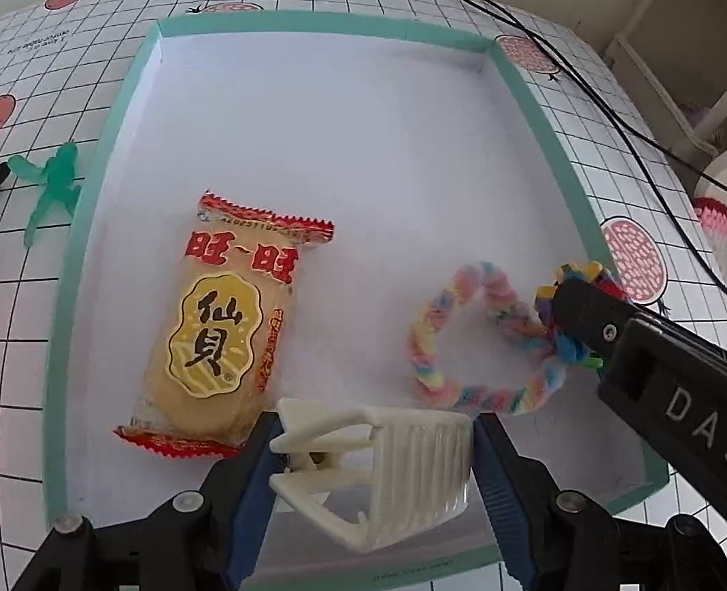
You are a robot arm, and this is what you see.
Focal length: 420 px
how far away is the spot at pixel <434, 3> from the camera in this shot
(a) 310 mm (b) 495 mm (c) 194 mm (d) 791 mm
a
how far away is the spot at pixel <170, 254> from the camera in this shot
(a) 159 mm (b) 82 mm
a
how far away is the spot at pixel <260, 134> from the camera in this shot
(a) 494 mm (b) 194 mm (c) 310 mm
b
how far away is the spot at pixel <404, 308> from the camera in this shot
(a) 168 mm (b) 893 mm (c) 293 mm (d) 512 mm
a
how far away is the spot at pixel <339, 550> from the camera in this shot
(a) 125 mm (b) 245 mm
a
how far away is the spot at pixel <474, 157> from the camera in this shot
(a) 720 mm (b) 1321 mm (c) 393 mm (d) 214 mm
d
